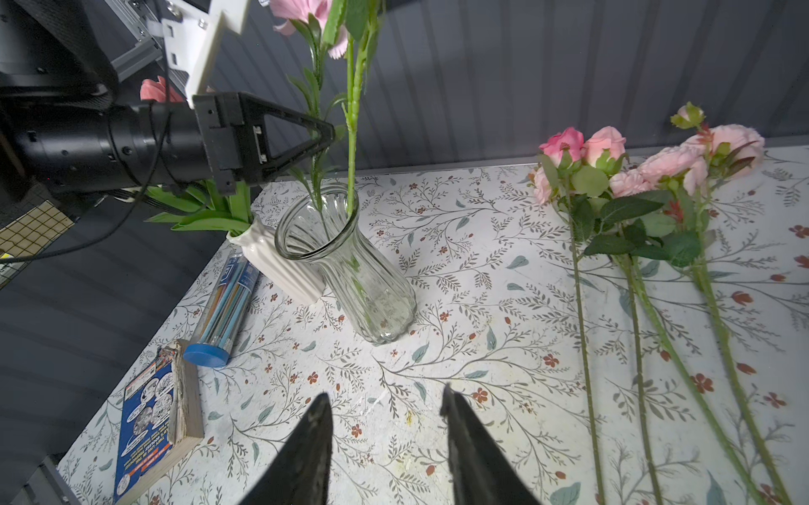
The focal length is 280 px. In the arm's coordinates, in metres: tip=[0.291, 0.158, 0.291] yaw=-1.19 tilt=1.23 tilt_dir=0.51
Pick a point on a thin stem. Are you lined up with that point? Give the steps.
Thin stem: at (574, 251)
Where the gripper would land if lowered vertically: (488, 488)
Gap right in the image ≈ 0.156 m
Gap up in the image ≈ 0.212 m
Image right, in the arm's axes = (cos(yaw), sin(yaw)) = (cos(-1.19), sin(-1.19)) = (0.372, -0.928)
Image up, in the arm's axes = (-sin(yaw), cos(yaw)) = (0.928, 0.372)
Move = gap right × image right + gap up × image up = 0.156 × (0.372, -0.928) + 0.212 × (0.928, 0.372) = (0.255, -0.066) m
Goal = tip + move = (0.291, 0.158) + (0.255, -0.066) = (0.546, 0.092) m
Length of the move = √(0.255² + (-0.066)²) = 0.263 m
Lined up (within 0.02 m)? 0.263 ≥ 0.02, so no
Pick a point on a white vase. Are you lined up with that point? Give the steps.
White vase: at (296, 277)
Where the gripper would land if lowered vertically: (488, 488)
Gap right in the image ≈ -0.244 m
Gap up in the image ≈ 0.253 m
Image right, in the arm's axes = (cos(yaw), sin(yaw)) = (cos(-1.19), sin(-1.19)) = (0.372, -0.928)
Image up, in the arm's axes = (-sin(yaw), cos(yaw)) = (0.928, 0.372)
Move = gap right × image right + gap up × image up = -0.244 × (0.372, -0.928) + 0.253 × (0.928, 0.372) = (0.144, 0.321) m
Goal = tip + move = (0.291, 0.158) + (0.144, 0.321) = (0.435, 0.479) m
Length of the move = √(0.144² + 0.321²) = 0.352 m
Lined up (within 0.02 m)? 0.352 ≥ 0.02, so no
